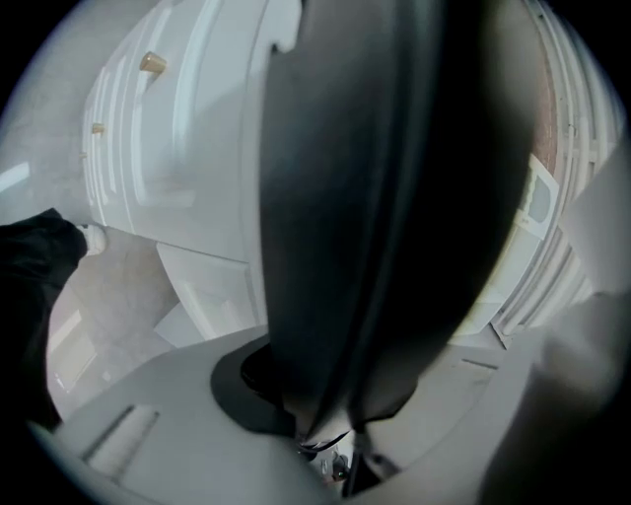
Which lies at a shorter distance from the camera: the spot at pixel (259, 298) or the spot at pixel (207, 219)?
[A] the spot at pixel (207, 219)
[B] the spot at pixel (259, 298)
[A]
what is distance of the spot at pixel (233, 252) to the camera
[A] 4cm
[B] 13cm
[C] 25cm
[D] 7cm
[B]
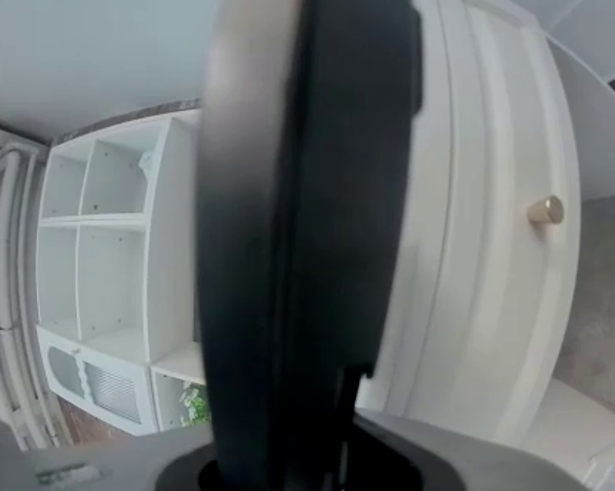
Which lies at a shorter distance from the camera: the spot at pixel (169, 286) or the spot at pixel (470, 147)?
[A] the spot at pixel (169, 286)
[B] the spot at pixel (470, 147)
[B]
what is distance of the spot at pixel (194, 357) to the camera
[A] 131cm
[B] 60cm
[B]
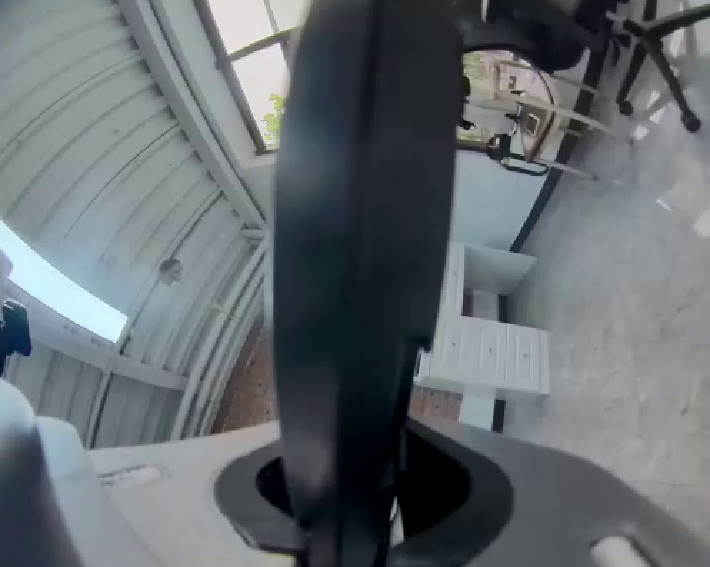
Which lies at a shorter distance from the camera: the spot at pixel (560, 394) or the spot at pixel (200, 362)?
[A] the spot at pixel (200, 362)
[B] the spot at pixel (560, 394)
[B]
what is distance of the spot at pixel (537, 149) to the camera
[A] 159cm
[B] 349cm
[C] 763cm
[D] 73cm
[D]
